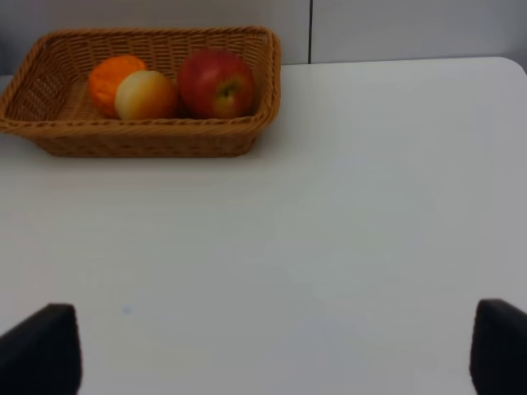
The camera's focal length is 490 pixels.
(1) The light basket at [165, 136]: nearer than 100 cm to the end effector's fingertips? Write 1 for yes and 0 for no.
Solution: 1
